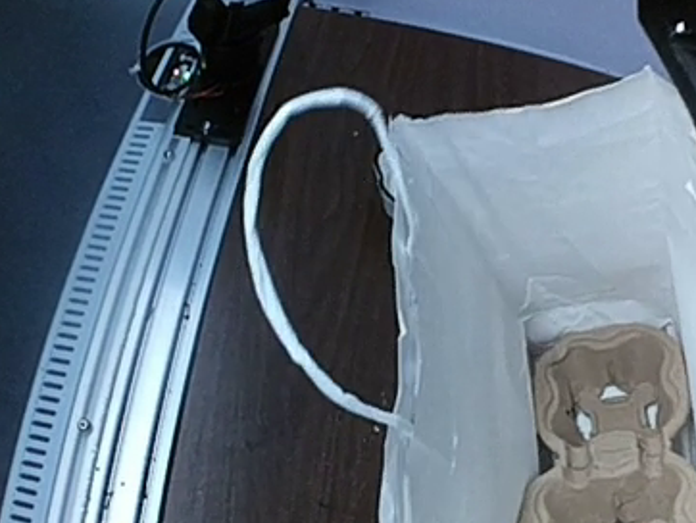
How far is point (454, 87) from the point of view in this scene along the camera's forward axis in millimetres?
726

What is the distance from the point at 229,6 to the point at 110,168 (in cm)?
19.2

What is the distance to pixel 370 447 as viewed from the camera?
501 mm

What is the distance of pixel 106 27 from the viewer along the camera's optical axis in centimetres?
71.3

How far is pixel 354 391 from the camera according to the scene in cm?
52.3

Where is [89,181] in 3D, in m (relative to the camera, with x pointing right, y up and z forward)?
(-0.250, 0.079, 0.598)

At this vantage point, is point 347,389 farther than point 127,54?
No

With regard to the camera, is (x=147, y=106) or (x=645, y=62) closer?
(x=147, y=106)

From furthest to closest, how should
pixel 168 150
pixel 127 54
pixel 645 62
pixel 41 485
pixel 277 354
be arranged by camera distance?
1. pixel 645 62
2. pixel 127 54
3. pixel 168 150
4. pixel 277 354
5. pixel 41 485

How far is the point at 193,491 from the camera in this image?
466 millimetres

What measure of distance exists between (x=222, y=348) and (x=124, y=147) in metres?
0.241

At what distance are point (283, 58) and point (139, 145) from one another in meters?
0.196

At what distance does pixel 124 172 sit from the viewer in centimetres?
60.8

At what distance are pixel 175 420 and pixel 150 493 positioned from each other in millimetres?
61

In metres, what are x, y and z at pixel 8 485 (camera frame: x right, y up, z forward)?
(-0.270, -0.166, 0.444)

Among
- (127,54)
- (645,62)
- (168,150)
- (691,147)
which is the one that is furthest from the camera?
(645,62)

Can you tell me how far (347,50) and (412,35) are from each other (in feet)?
0.297

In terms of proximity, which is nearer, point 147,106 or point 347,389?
point 347,389

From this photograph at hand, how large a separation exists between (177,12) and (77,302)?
0.397m

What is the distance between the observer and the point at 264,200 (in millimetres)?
610

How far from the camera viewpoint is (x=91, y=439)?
47.4 centimetres

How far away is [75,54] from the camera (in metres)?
0.684

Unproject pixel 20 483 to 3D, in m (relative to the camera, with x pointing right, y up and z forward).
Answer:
(-0.261, -0.165, 0.447)
